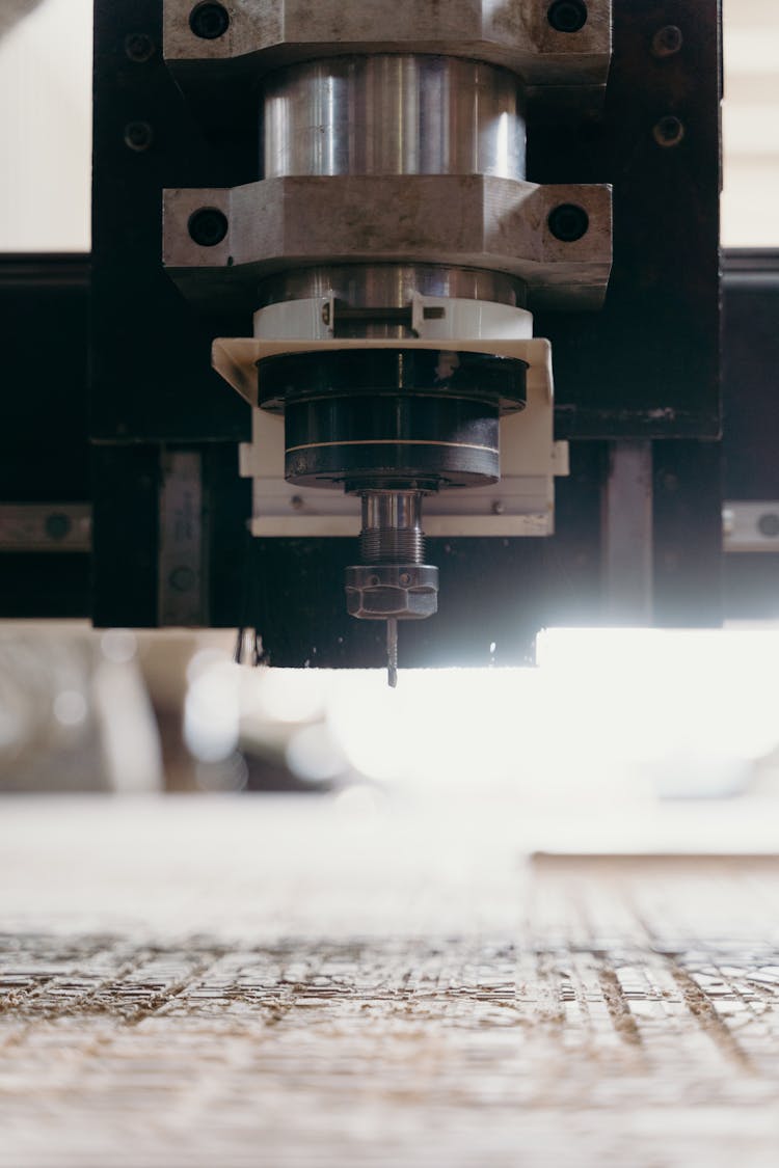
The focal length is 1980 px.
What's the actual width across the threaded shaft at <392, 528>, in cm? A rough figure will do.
about 2 centimetres
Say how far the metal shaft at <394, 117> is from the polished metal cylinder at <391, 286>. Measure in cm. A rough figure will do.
about 5 centimetres
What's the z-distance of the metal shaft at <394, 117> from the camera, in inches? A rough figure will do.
about 24 inches
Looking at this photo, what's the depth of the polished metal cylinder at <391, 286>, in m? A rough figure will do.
about 0.61 metres
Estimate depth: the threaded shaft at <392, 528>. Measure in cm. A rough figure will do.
about 63 centimetres
